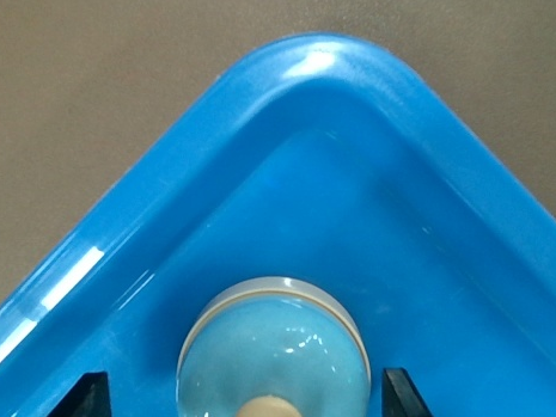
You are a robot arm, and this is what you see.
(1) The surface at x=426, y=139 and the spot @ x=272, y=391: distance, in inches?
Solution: About 3.1 in.
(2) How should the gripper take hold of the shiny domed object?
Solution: Close the fingers gently and evenly on opposite sides of its rim, since the glossy surface could be slippery.
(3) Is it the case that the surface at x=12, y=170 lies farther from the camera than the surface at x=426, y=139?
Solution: Yes.
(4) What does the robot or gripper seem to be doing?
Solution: It seems to be lining up its two dark fingers around the round, domed object, perhaps to grasp or press it.
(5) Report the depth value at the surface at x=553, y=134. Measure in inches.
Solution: I'd estimate 6.2 in.
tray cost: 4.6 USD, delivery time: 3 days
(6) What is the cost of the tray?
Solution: The tray costs 4.6 USD.
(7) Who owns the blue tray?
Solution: The photo can't show who owns the tray.
